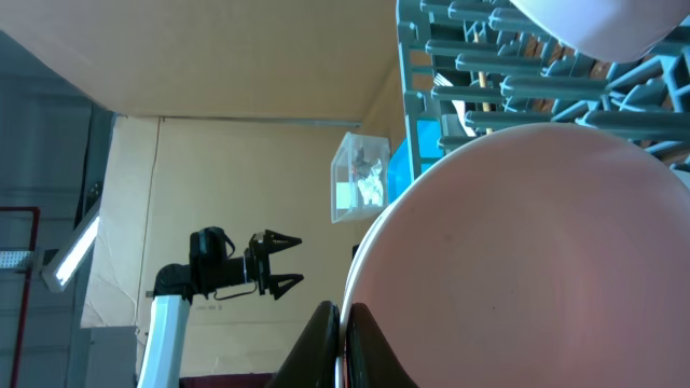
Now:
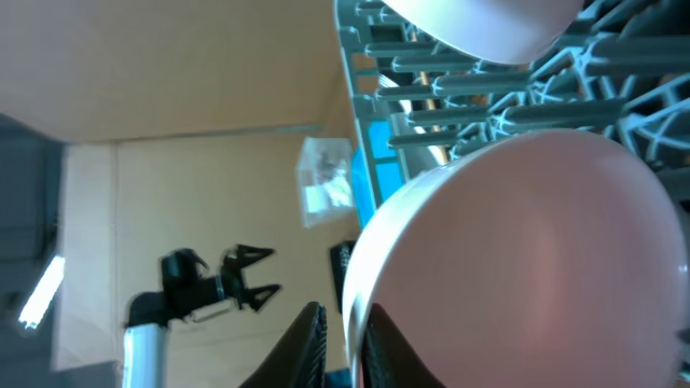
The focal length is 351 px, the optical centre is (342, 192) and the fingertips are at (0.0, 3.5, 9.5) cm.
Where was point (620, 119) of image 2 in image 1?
out of view
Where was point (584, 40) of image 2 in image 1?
[680, 49]
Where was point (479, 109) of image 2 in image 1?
[540, 116]
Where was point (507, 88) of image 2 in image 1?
[578, 96]
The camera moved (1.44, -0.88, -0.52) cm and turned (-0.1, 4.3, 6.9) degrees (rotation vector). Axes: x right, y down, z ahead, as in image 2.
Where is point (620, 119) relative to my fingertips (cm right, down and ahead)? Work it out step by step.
Match in image 1: out of view, so can't triangulate
Estimated depth ≈ 19.5 cm
Right of the camera ≈ 15.7 cm
Down from the camera ≈ -4.1 cm
From the fingertips = (right, down, depth) - fingertips = (15.7, -4.1, 19.5) - (0.0, 3.5, 9.5) = (15.7, -7.6, 10.0) cm
Between the fingers? no
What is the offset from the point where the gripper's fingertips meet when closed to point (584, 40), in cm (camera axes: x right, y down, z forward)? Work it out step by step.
Match in image 1: (680, 49)
Lens distortion: small
Corrected for the turn = (680, 49) rotated by (0.1, -4.3, -6.9) degrees = (615, 22)
Disparity in x = 615 - 584 = 31 px
Pixels from centre = 615 - 342 = 273 px
Depth = (focal length × move right - pixels from centre × move ahead) / disparity = (351 × 1.44 - 273 × (-0.52)) / 31 = (505.44 - (-141.96)) / 31 = 647.4 / 31 = 20.9 cm
Right of the camera ≈ 14.7 cm
Down from the camera ≈ -9.2 cm
From the fingertips = (right, down, depth) - fingertips = (14.7, -9.2, 20.9) - (0.0, 3.5, 9.5) = (14.7, -12.7, 11.4) cm
Between the fingers? no
